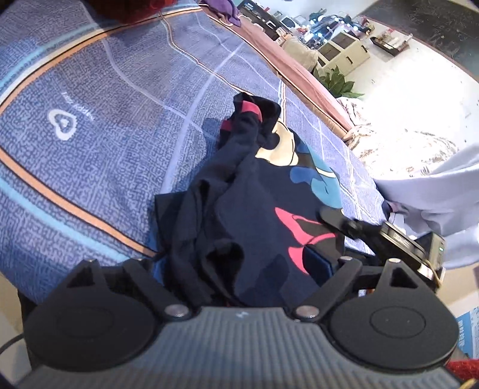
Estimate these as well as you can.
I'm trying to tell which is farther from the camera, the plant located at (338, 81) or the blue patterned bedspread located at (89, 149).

plant

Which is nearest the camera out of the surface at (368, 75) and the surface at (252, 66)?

surface at (252, 66)

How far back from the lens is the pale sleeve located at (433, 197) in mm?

572

